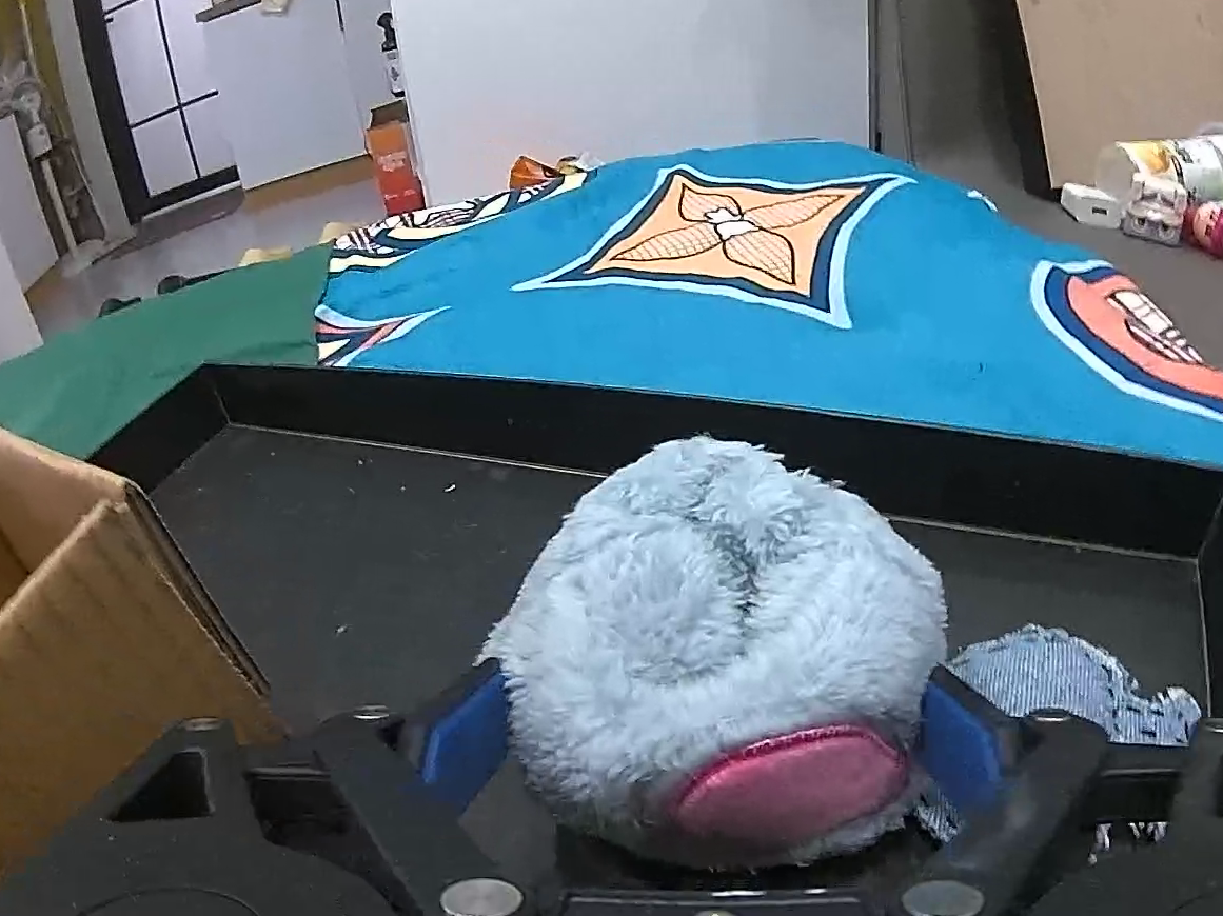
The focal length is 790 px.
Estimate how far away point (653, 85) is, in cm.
129.6
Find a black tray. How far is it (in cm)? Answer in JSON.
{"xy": [361, 519], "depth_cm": 24.4}
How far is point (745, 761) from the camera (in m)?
0.110
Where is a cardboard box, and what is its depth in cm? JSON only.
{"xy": [68, 624], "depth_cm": 9.7}
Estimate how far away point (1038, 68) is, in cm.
49.7
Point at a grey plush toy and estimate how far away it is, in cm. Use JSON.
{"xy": [718, 648], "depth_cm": 11.6}
